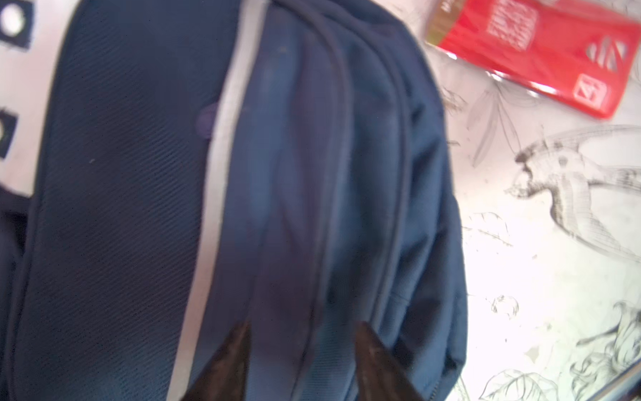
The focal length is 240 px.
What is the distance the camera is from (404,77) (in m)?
0.109

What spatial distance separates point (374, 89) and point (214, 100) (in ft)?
0.237

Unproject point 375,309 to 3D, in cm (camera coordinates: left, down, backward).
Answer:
(-2.3, 4.4, -10.7)

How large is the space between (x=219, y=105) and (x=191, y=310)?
95 mm

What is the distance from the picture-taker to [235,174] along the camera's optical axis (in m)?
0.105

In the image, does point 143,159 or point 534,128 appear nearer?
point 143,159

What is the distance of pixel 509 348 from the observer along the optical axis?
8.40 inches

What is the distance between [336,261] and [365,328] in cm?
2.7

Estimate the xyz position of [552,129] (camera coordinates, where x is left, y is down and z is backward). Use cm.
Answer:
(-19.1, -5.5, -21.6)

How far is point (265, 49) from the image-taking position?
0.101 metres

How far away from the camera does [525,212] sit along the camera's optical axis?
215 mm

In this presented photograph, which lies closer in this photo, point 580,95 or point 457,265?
point 457,265

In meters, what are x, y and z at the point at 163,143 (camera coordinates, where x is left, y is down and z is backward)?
(0.078, -0.027, -0.113)

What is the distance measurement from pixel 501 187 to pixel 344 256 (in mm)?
177

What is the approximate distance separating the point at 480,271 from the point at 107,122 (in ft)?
0.905

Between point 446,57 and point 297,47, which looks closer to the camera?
point 297,47

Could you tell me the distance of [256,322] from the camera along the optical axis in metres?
0.109

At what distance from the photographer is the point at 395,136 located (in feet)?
0.344

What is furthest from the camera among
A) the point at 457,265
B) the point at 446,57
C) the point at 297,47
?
the point at 446,57

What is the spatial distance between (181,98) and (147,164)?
0.118 ft

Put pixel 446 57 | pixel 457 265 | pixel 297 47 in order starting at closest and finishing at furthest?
pixel 297 47, pixel 457 265, pixel 446 57

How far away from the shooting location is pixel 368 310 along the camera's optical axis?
0.107 m

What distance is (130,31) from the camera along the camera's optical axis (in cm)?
11.2
